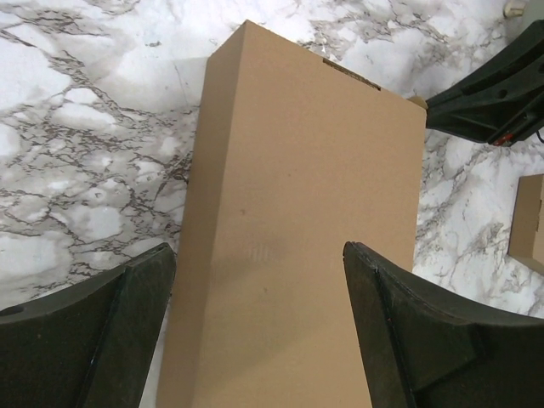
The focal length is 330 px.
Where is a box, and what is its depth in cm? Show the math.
Pixel: (525, 248)
Opposite edges: (526, 176), (526, 264)
Apparent span = 264 - 176 = 88 px
Real span ~ 13.8 cm
Distance = focal length * real span / apparent span = 330 * 13.8 / 88 = 51.8 cm
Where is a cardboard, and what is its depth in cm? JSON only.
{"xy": [307, 167], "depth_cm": 22.5}
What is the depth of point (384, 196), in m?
0.265
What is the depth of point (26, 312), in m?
0.074
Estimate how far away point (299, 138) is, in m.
0.222
